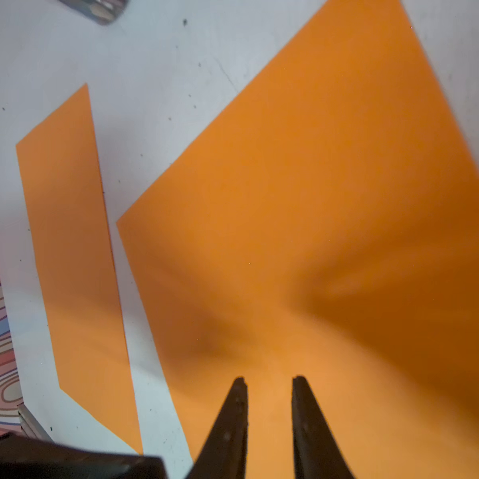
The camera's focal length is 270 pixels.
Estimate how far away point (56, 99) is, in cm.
24.4
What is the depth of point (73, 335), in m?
0.300
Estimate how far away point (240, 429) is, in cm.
7.2
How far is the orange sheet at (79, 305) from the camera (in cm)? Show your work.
True span ≈ 29.7 cm
Opposite edges: (51, 113), (97, 420)
Span in the image = sqrt((97 - 51)^2 + (420 - 113)^2) = 310 px
Distance from the camera = focal length * true span / span in the image = 270 * 29.7 / 310 = 25.9 cm
